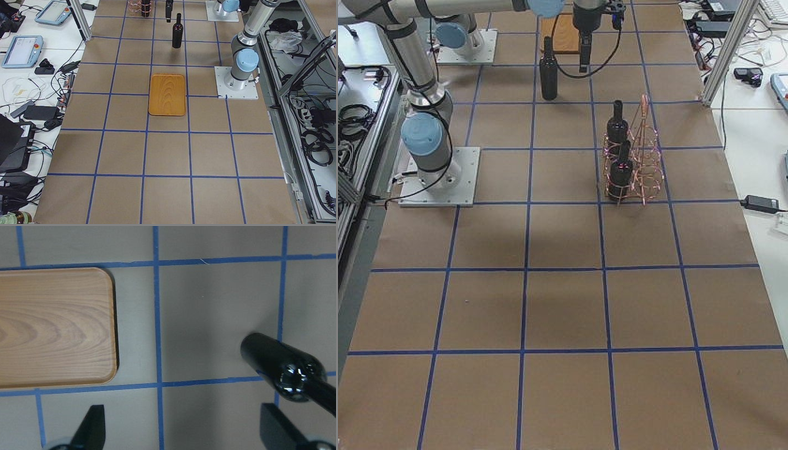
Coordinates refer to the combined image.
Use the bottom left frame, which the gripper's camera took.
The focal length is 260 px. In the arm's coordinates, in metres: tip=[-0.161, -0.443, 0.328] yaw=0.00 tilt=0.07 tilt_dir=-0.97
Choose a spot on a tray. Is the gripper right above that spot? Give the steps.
Tray: pixel (44, 326)
Spot straight below the gripper: (160, 320)
Gap right in the picture ~ -0.221 m
Gap up in the picture ~ -0.008 m
Picture right, in the arm's axes = (cos(yaw), sin(yaw)) = (cos(0.00), sin(0.00)) = (1.000, 0.000)
Picture up, in the arm's axes = (-sin(yaw), cos(yaw)) = (0.000, 1.000)
Move = gap right * picture right + gap up * picture up = -0.221 * (1.000, 0.000) + (-0.008) * (0.000, 1.000) = (-0.221, -0.008) m
New position = tip + move = (-0.161, -0.443) + (-0.221, -0.008) = (-0.382, -0.451) m
Length of the move = sqrt((-0.221)**2 + (-0.008)**2) = 0.221 m
Lined up (within 0.02 m)? 0.221 >= 0.02, so no
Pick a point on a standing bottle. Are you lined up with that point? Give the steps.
Standing bottle: pixel (283, 367)
Spot straight below the gripper: (160, 320)
Gap right in the picture ~ 0.168 m
Gap up in the picture ~ -0.046 m
Picture right, in the arm's axes = (cos(yaw), sin(yaw)) = (cos(0.00), sin(0.00)) = (1.000, 0.000)
Picture up, in the arm's axes = (-sin(yaw), cos(yaw)) = (0.000, 1.000)
Move = gap right * picture right + gap up * picture up = 0.168 * (1.000, 0.000) + (-0.046) * (0.000, 1.000) = (0.168, -0.046) m
New position = tip + move = (-0.161, -0.443) + (0.168, -0.046) = (0.007, -0.489) m
Length of the move = sqrt(0.168**2 + (-0.046)**2) = 0.174 m
Lined up (within 0.02 m)? 0.174 >= 0.02, so no
